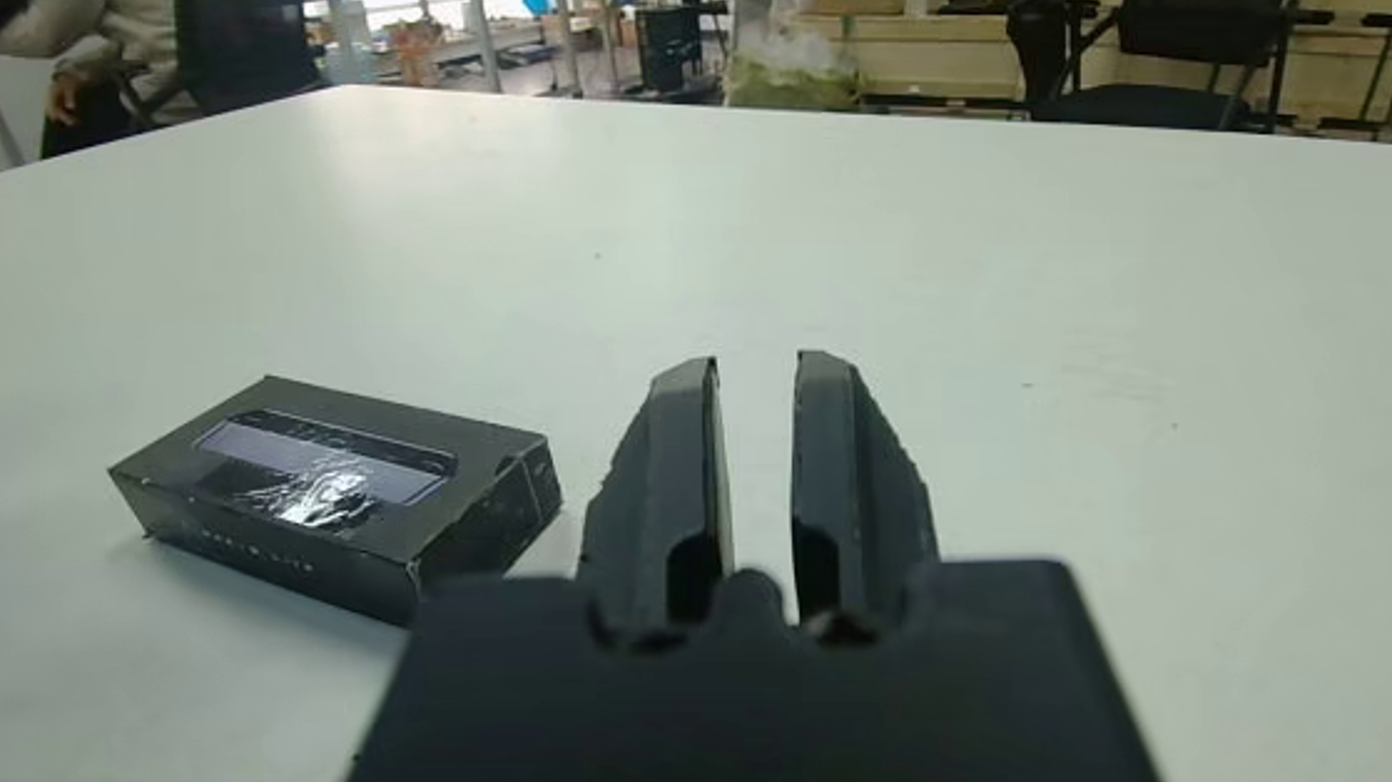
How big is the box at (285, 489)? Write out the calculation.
True span ≈ 12.2 cm
Edges: (131, 457), (530, 542)
Span in the image = √((530 - 131)² + (542 - 457)²) = 408 px
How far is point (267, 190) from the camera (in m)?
0.541
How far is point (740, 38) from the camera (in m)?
2.564
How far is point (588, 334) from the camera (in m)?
0.318
